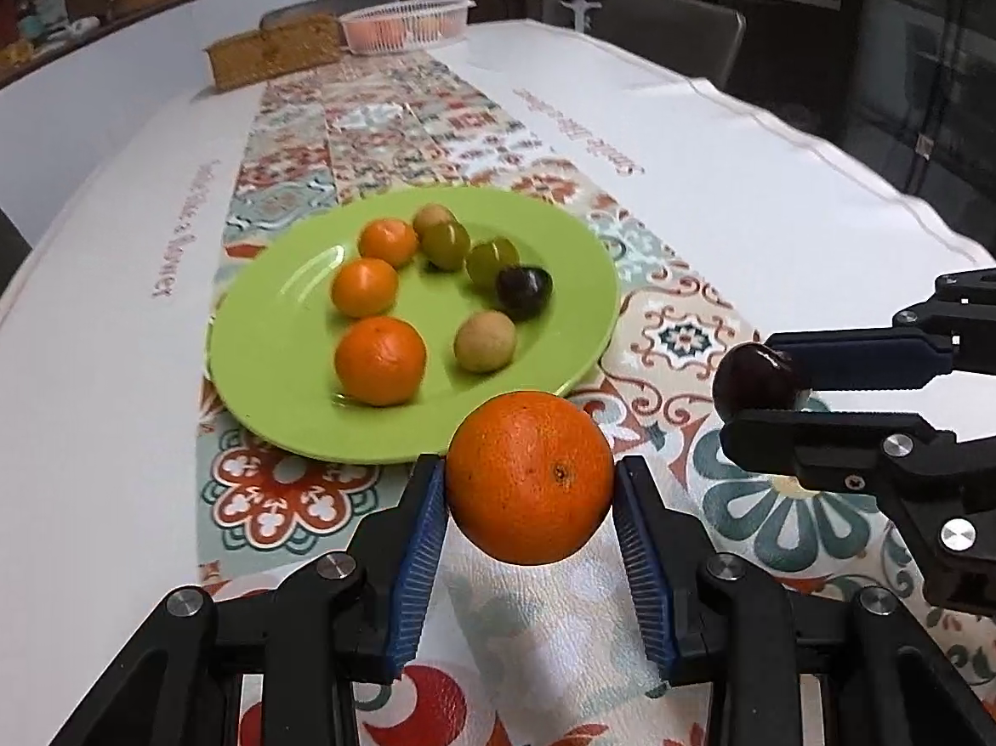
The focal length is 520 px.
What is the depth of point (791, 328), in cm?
26.2
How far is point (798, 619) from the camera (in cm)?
6.7
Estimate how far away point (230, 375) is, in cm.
21.9
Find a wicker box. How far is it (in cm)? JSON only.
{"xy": [254, 55], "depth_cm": 75.5}
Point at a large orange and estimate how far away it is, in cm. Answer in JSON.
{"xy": [528, 462], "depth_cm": 10.8}
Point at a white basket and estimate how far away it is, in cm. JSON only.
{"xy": [410, 25], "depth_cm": 78.3}
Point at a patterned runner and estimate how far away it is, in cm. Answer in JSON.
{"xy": [528, 734], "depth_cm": 12.8}
